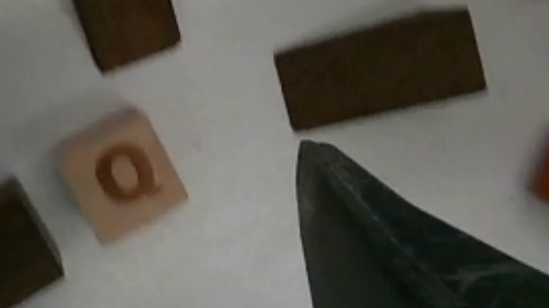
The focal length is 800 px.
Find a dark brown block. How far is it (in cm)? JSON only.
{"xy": [408, 61], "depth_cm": 25.9}
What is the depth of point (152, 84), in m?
0.263
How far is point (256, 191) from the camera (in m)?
0.271
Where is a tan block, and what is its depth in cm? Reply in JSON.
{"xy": [116, 167], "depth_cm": 23.2}
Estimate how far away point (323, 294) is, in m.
0.125
